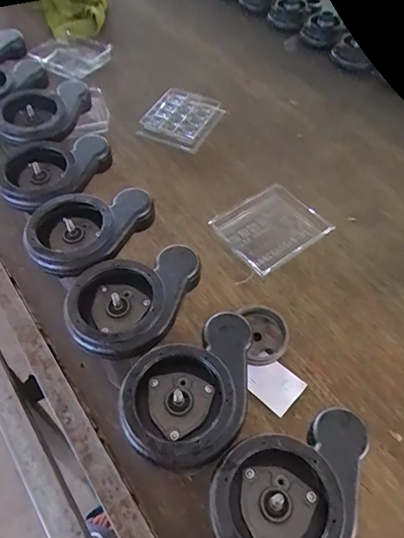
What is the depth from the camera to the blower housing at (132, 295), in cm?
50.6
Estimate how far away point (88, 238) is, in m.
0.544
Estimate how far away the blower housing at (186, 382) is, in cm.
44.2
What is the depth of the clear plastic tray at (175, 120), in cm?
95.9
